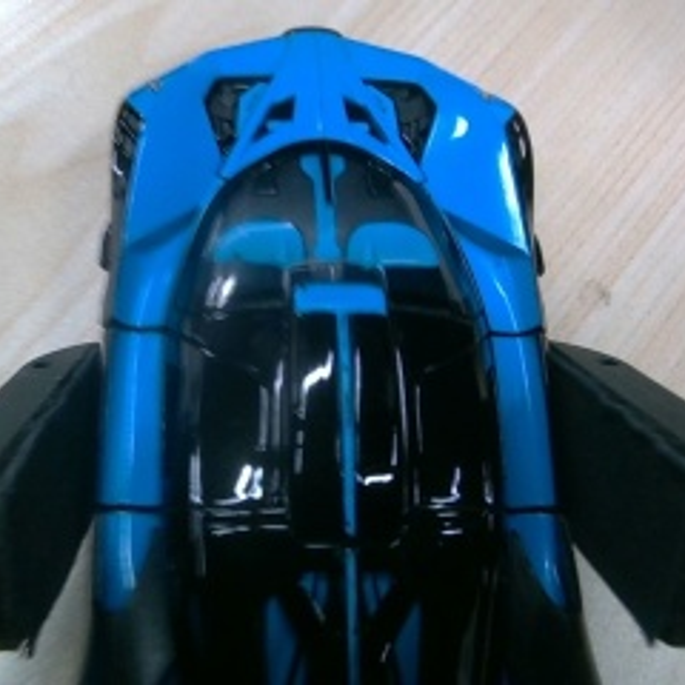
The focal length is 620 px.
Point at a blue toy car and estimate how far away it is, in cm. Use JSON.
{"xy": [335, 549], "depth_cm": 6.8}
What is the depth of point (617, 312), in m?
0.116
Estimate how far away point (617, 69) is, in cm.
13.3
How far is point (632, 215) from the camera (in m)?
0.123
